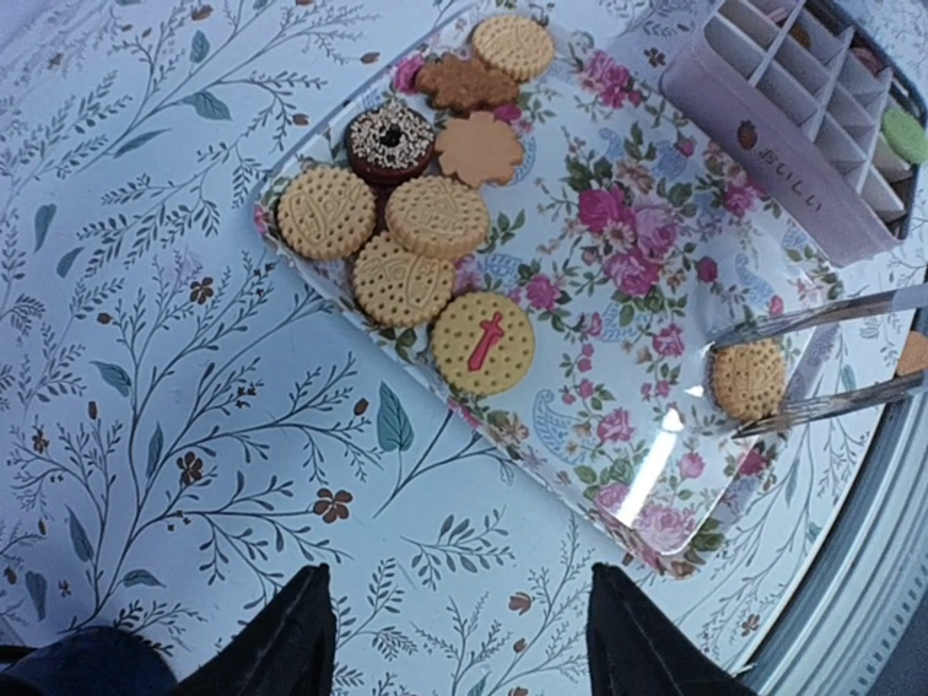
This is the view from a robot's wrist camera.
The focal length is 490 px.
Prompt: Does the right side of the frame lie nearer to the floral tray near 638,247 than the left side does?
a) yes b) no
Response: a

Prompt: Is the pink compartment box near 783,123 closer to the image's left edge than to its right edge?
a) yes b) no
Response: b

